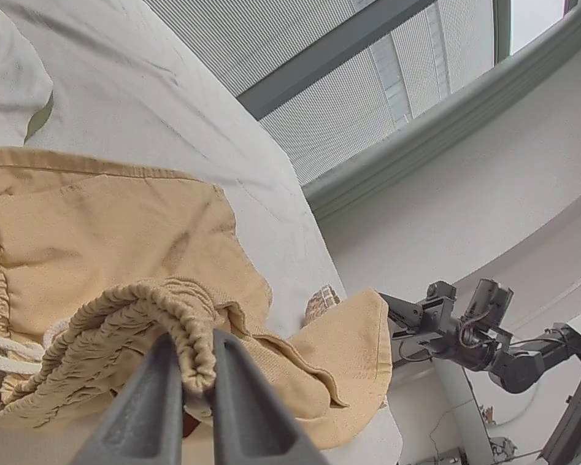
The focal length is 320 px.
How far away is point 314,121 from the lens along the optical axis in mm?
1671

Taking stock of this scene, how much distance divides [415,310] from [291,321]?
0.234 metres

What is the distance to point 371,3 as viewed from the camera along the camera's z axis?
1306 mm

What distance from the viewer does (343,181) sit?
199.4 centimetres

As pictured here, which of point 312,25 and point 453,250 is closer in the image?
point 312,25

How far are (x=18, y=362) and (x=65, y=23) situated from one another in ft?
1.502

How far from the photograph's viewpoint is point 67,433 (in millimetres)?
166

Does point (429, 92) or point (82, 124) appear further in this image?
point (429, 92)

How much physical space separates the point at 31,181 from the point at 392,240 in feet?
7.049

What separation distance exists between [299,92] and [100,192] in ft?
4.455

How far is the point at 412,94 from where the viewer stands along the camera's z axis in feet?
5.892

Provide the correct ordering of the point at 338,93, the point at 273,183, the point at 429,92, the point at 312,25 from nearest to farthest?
the point at 273,183 < the point at 312,25 < the point at 338,93 < the point at 429,92

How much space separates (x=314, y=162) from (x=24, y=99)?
5.930 ft

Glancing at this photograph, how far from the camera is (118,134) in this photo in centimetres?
35.7

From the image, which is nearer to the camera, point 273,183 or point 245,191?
point 245,191

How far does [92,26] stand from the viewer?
15.22 inches

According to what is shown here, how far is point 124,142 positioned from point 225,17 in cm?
104.6

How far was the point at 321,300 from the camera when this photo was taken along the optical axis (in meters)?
0.647

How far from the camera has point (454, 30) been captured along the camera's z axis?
59.55 inches

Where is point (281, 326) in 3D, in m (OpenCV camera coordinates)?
(-0.012, 0.163, 0.566)

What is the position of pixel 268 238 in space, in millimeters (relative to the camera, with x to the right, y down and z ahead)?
(-49, 15, 730)

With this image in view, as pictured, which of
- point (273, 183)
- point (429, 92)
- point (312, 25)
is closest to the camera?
point (273, 183)

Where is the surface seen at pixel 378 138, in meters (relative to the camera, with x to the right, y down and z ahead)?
(0.570, -0.560, 1.978)
